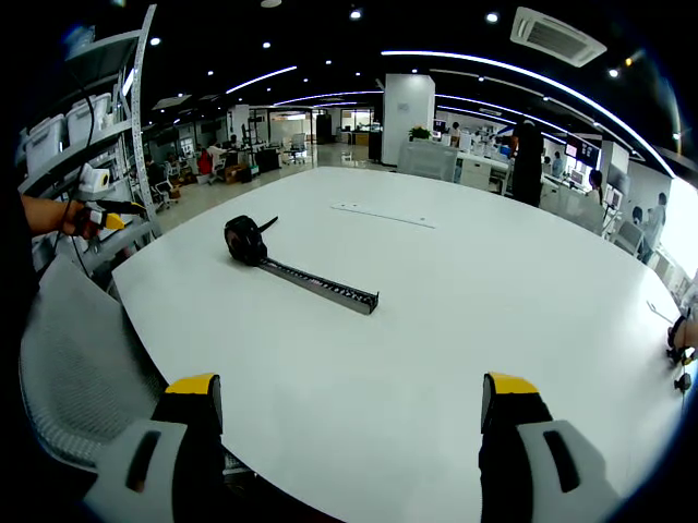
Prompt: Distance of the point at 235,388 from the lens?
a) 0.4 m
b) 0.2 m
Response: b

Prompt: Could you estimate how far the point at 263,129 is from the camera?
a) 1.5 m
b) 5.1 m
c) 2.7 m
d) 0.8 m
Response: b

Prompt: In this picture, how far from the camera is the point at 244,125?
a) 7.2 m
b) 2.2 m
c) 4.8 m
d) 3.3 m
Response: c

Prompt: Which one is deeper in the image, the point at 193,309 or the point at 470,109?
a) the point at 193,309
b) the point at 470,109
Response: b

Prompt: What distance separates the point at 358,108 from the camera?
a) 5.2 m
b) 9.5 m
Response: a

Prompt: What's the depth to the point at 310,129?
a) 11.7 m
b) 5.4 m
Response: b

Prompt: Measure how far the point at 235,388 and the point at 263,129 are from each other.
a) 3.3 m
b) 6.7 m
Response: b

